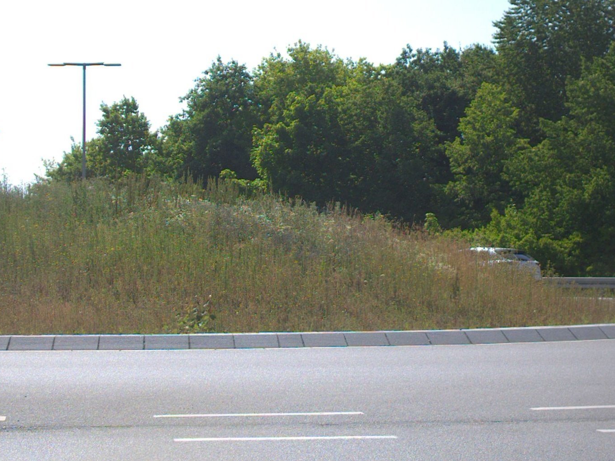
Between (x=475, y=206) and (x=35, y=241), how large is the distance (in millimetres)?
42597

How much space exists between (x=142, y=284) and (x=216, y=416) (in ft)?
41.4

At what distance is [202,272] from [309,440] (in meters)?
14.5

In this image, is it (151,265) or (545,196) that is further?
(545,196)

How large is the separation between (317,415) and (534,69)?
6257cm

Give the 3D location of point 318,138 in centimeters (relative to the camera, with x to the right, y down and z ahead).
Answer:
(48, -405, 6906)

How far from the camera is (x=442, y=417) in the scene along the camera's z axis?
11.8m

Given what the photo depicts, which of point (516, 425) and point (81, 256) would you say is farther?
point (81, 256)

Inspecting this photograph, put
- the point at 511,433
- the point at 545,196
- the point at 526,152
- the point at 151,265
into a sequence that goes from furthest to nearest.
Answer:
the point at 526,152 > the point at 545,196 > the point at 151,265 > the point at 511,433

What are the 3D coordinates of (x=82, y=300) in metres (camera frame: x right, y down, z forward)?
(-3.37, 1.04, 23.20)

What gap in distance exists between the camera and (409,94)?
238ft

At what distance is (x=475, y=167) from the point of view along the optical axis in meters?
67.8

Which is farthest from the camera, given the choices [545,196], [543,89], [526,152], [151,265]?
[543,89]

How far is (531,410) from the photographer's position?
12.3 meters

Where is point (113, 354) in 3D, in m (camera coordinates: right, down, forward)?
(-2.14, 1.36, 17.11)

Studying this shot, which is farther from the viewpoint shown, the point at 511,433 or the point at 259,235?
the point at 259,235

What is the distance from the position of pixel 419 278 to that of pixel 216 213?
15.4 feet

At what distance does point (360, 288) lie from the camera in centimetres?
2455

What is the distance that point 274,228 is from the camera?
27.0 metres

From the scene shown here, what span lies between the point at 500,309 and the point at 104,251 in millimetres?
6604

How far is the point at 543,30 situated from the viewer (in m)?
75.1

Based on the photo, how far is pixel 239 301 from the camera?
23641 mm

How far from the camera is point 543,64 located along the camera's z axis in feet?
241
